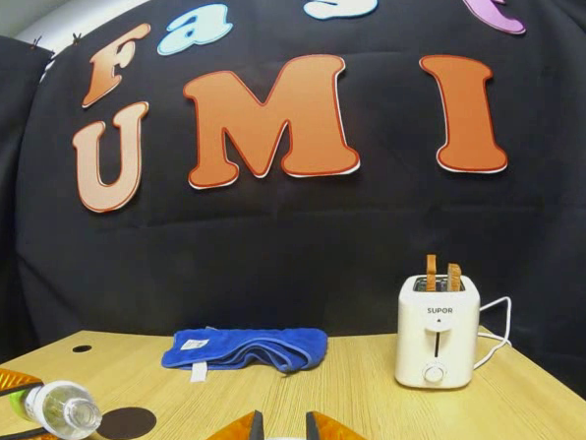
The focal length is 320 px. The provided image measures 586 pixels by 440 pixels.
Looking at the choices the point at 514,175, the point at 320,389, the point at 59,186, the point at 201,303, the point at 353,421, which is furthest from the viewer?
the point at 59,186

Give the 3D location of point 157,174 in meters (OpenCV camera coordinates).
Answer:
(-0.322, -0.136, 0.709)

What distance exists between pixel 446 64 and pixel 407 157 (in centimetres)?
26.5

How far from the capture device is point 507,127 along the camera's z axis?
0.494 meters

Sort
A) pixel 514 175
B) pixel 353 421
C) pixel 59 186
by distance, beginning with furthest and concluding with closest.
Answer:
pixel 59 186, pixel 514 175, pixel 353 421

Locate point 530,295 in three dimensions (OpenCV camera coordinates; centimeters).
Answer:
(49.9, 14.7, 49.9)

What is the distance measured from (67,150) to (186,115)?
1.585ft

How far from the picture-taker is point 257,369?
0.517m

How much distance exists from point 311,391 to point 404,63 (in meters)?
0.725

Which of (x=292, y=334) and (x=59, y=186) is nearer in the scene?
(x=292, y=334)

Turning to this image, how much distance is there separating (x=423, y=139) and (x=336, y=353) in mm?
506

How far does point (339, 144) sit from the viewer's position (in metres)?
0.605

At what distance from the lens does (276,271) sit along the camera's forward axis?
65.0 cm

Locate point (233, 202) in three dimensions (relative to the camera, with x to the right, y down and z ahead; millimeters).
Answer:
(-127, -45, 668)

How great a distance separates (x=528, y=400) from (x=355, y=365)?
317 mm

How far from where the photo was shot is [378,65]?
57.4 cm

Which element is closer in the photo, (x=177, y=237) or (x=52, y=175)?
(x=177, y=237)

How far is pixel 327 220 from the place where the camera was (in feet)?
2.040

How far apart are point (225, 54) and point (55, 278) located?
0.904 metres

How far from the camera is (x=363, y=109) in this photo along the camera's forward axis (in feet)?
1.929

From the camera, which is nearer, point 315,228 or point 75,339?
point 315,228

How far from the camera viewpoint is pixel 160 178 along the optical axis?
2.319 ft

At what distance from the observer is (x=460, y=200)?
546 mm
